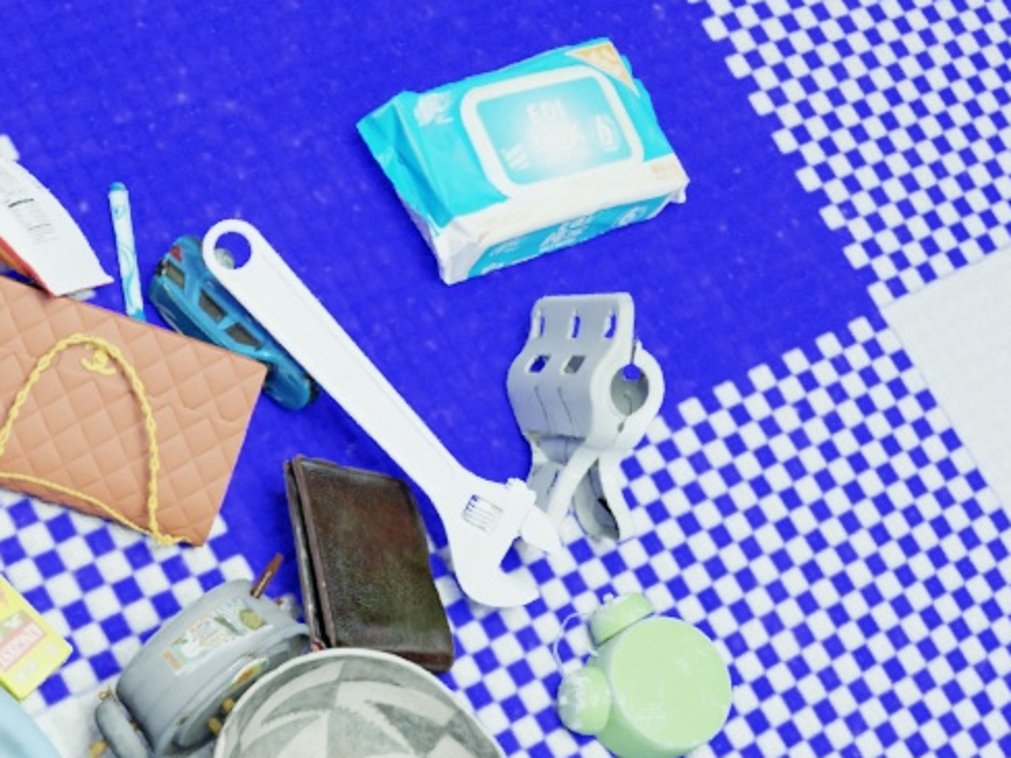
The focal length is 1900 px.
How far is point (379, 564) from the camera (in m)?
1.035
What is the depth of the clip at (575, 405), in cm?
110.7
